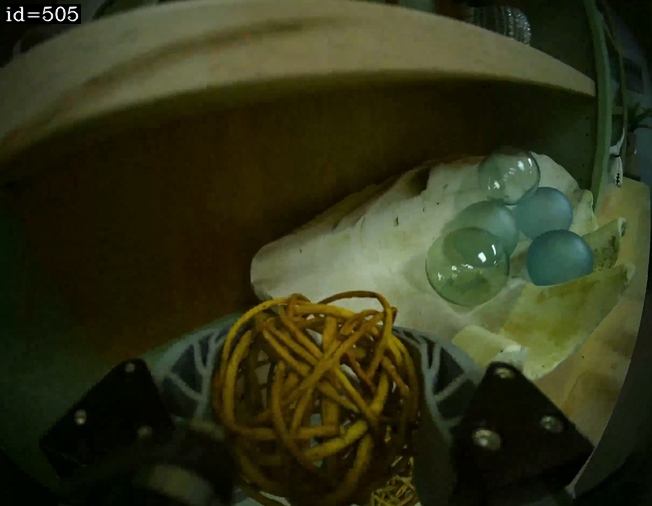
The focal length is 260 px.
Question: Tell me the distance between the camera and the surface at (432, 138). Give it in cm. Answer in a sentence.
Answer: From the viewpoint of this photo, the surface at (432, 138) is 53 cm away.

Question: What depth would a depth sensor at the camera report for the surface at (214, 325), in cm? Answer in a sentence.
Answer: By my estimate, the surface at (214, 325) is 40 cm from the camera.

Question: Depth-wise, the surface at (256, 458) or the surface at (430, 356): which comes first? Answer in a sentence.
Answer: Between the surface at (256, 458) and the surface at (430, 356), the one more in the foreground is the surface at (256, 458).

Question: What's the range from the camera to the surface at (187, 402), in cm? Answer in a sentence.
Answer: Along the camera's viewing axis, the surface at (187, 402) is 6 cm out.

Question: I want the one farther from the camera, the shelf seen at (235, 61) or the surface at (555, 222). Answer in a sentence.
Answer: Out of the shelf seen at (235, 61) and the surface at (555, 222), the one further from the camera is the surface at (555, 222).

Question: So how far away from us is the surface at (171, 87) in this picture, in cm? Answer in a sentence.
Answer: The distance between the lens and the surface at (171, 87) is 7 cm.

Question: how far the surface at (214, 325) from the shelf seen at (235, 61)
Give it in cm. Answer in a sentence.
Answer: A string stretched from the surface at (214, 325) to the shelf seen at (235, 61) would measure 39 cm.

